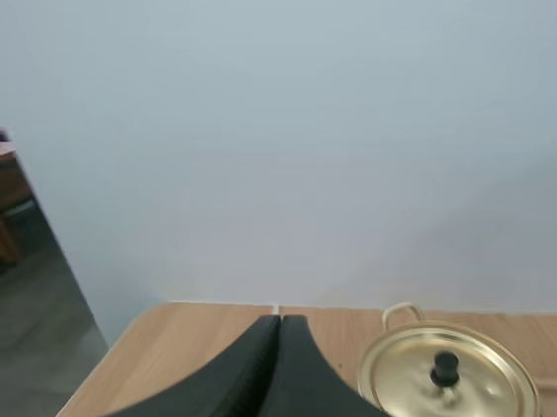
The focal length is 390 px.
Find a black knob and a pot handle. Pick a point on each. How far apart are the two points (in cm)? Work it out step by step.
Black knob: pixel (445, 375), depth ~ 35.1 cm
Pot handle: pixel (406, 305), depth ~ 56.2 cm
Difference across the image ~ 2.8 cm
Depth difference = 56.2 - 35.1 = 21.1 cm
Straight-line distance = sqrt(difference across the image**2 + depth difference**2) = sqrt(2.8**2 + 21.1**2) = 21.3 cm
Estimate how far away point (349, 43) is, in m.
0.415
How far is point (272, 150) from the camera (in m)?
0.482
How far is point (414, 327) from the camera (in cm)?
42.2
